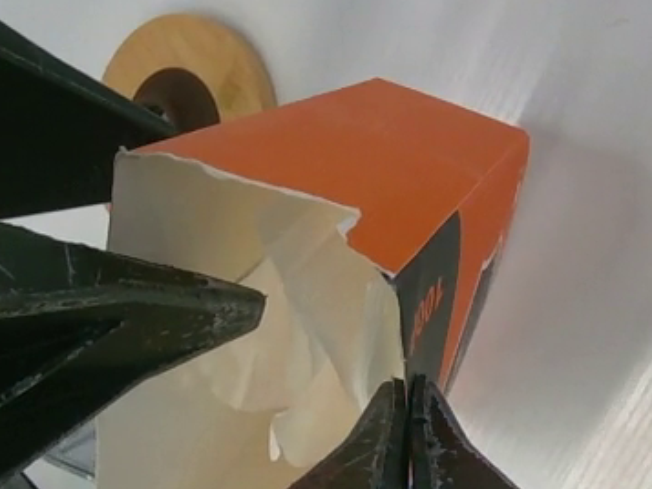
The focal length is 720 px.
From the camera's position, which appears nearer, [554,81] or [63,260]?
[63,260]

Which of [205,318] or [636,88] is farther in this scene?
[636,88]

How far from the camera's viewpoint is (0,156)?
15.1 centimetres

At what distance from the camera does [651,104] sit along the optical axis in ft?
0.803

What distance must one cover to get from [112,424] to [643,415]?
18.8cm

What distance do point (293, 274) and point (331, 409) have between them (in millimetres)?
32

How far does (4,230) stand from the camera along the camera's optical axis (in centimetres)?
10.5

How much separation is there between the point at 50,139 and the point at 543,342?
0.191 metres

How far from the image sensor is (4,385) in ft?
0.391

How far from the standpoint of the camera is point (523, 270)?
275 mm

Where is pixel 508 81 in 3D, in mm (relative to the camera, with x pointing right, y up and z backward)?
(71, 64, -277)

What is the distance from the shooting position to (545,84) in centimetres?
26.8

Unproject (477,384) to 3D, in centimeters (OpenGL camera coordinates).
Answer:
(6.2, -5.8, -28.7)

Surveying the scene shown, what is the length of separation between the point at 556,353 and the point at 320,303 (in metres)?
0.161

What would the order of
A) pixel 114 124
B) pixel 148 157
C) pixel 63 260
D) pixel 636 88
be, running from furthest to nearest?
pixel 636 88, pixel 114 124, pixel 148 157, pixel 63 260

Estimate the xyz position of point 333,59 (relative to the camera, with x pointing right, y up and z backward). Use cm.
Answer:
(0.4, 8.2, -32.7)

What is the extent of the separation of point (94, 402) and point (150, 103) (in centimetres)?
25.9

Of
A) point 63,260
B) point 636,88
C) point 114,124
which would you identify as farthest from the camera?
point 636,88

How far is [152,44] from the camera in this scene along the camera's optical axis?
0.380 metres

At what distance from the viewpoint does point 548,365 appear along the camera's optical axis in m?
0.269

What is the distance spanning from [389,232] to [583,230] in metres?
0.155

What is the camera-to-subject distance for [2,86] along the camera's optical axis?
139mm

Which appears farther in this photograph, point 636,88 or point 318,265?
point 636,88
